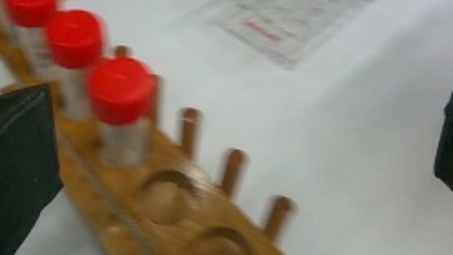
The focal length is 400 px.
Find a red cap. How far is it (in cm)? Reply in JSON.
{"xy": [122, 82], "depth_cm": 12.3}
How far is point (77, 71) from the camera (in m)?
0.143
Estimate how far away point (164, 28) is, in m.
0.355
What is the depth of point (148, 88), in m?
0.125
